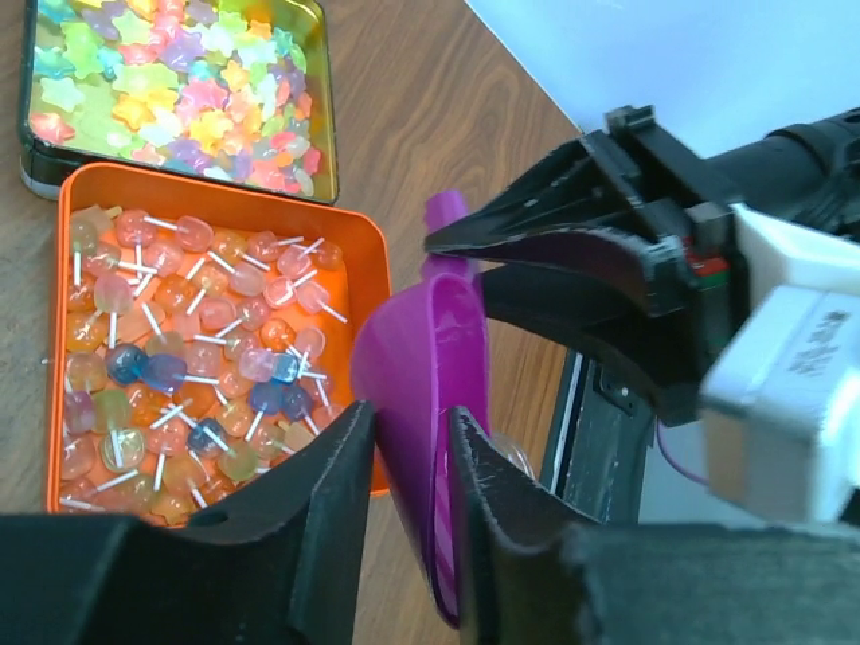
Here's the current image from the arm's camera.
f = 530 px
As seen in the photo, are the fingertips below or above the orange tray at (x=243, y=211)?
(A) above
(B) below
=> (B)
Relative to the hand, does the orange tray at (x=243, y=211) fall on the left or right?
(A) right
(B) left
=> (B)
